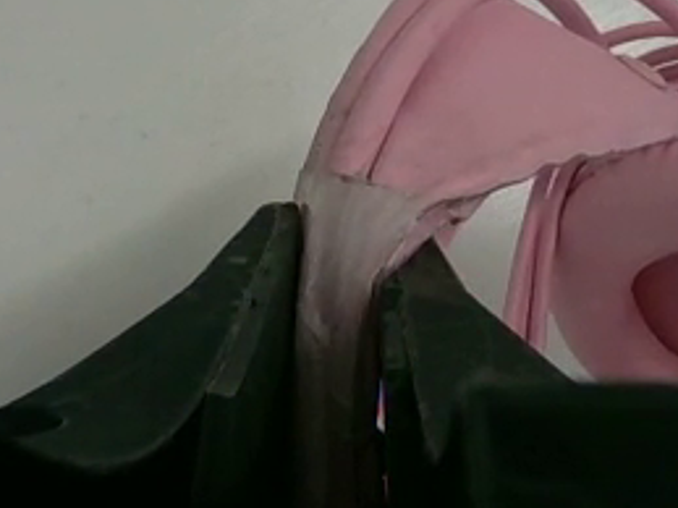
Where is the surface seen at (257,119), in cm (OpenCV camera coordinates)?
(-3.1, -5.2, 39.2)

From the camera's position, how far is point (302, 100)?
0.39m

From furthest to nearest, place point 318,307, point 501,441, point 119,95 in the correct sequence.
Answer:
point 119,95 → point 318,307 → point 501,441

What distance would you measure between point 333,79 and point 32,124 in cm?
11.5

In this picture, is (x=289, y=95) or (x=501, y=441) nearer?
(x=501, y=441)

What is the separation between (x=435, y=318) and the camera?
9.8 cm

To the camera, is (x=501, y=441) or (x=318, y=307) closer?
(x=501, y=441)

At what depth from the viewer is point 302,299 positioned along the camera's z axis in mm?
127

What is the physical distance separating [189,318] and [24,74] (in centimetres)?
31.1

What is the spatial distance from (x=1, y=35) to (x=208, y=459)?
1.155 ft

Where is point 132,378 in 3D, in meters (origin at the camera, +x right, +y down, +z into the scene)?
(-0.017, 0.010, 0.086)

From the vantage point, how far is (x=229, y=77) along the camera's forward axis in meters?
0.39

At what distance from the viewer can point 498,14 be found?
158 mm

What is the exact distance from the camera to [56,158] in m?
0.39

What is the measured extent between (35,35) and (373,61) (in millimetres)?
273

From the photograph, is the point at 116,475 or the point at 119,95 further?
the point at 119,95

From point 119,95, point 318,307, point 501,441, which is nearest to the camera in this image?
point 501,441

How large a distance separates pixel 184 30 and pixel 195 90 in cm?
2.4

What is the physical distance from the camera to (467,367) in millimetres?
87

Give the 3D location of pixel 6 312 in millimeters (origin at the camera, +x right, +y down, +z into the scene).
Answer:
(-121, 21, 382)

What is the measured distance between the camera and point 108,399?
0.265 ft

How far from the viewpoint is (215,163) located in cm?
39.0

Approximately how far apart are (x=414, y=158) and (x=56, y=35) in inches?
11.28
